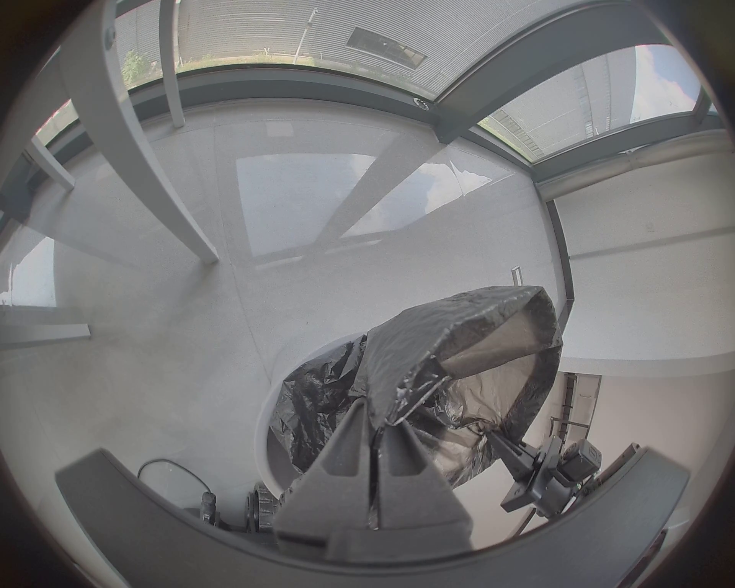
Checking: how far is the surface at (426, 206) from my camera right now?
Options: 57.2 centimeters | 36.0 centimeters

57.2 centimeters

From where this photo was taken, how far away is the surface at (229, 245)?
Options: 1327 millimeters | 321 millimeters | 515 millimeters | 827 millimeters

321 millimeters

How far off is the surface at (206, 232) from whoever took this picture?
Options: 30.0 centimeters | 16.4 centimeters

30.0 centimeters

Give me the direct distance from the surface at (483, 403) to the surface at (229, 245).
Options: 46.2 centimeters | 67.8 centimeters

46.2 centimeters

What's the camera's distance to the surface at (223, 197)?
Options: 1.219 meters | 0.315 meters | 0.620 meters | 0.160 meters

0.315 meters

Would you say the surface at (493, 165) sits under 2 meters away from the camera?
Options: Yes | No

Yes

